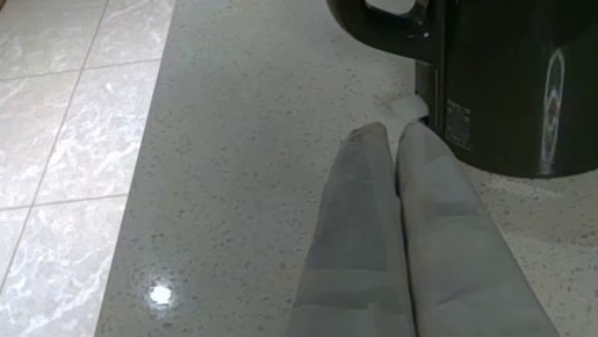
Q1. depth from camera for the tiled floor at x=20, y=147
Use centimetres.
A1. 212.0 centimetres

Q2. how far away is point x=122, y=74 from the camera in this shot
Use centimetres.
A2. 234.9 centimetres

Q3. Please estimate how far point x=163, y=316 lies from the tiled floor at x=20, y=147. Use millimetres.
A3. 1841 millimetres

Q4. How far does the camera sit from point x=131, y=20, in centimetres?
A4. 265.0 centimetres

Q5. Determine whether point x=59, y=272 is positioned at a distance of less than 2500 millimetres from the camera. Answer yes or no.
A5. Yes

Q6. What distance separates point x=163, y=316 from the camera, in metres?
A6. 0.421 metres

